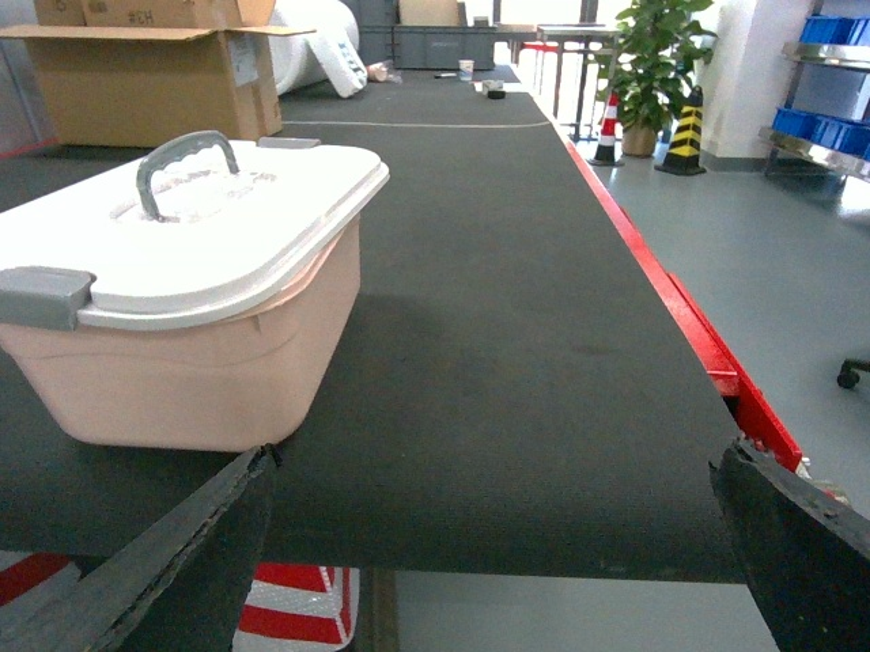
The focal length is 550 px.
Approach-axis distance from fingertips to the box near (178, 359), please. 211 millimeters
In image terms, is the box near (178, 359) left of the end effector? yes
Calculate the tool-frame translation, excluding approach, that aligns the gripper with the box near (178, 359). left: 179 millimeters, down: 114 millimeters
